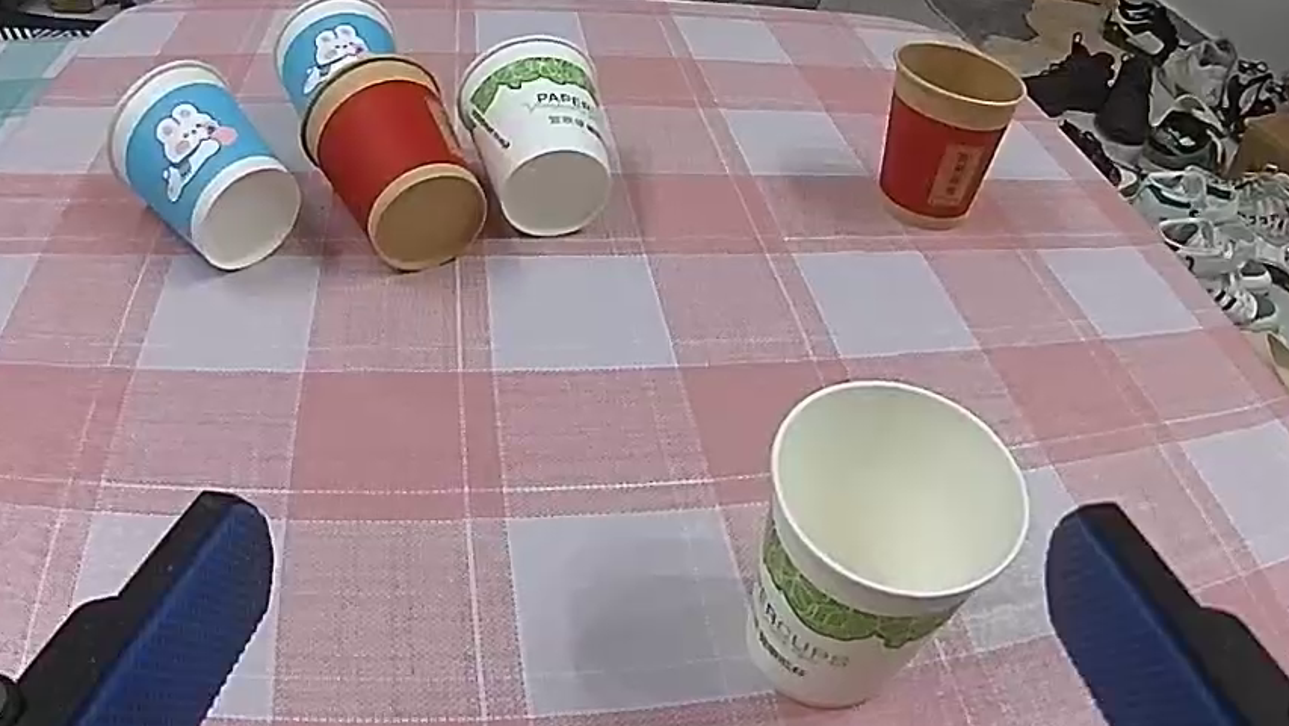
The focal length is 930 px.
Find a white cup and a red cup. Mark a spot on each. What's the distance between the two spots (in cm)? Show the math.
White cup: pixel (902, 508), depth ≈ 27.3 cm
Red cup: pixel (952, 105), depth ≈ 45.5 cm
Gap across the image ≈ 16.9 cm
Depth gap = 45.5 - 27.3 = 18.2 cm
Distance = √(gap across the image² + depth gap²) = √(16.9² + 18.2²) = 24.8 cm
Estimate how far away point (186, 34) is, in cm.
59.6
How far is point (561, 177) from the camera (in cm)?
43.2
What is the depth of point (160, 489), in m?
0.294
